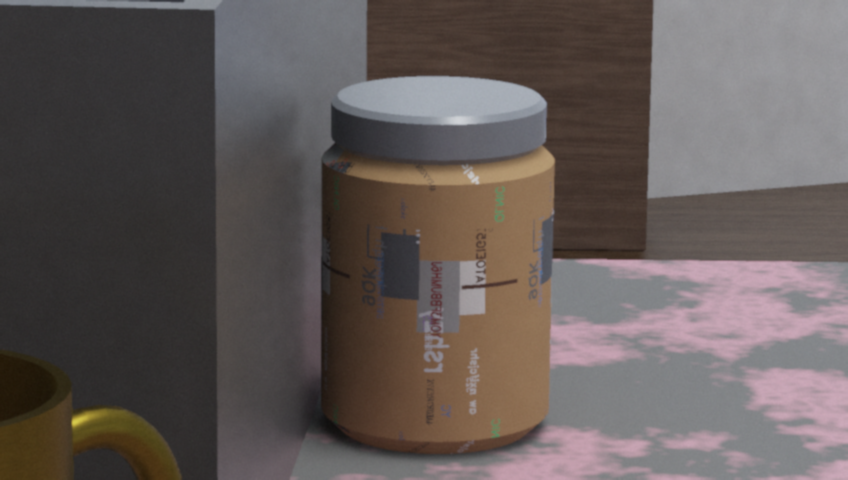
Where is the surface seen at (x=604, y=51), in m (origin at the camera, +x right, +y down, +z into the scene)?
(0.237, -0.247, 3.822)

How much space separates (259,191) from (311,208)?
134 millimetres

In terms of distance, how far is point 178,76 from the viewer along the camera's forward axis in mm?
699

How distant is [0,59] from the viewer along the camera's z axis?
0.701 m

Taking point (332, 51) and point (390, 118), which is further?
point (332, 51)

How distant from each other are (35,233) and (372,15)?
311.3 cm

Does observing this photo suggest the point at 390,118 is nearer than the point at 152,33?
No

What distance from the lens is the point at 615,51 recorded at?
150.46 inches

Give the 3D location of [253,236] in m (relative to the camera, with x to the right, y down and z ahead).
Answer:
(-0.046, -0.001, 0.780)

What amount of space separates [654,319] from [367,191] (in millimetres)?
204

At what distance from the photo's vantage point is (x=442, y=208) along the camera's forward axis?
882 mm

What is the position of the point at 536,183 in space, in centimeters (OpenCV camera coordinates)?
(3.5, -1.7, 89.7)

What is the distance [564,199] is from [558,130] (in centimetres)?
9.4

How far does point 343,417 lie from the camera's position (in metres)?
0.913

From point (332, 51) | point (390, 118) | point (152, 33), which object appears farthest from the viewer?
point (332, 51)

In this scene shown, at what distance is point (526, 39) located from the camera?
381.8 cm

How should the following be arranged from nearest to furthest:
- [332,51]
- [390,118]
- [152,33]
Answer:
[152,33], [390,118], [332,51]

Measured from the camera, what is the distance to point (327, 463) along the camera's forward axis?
0.898 metres

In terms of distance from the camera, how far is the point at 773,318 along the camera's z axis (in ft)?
3.488

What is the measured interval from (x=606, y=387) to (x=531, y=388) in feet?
0.233

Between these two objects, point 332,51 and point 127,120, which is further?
point 332,51

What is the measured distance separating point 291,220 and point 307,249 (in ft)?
0.156

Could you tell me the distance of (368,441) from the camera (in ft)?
2.994
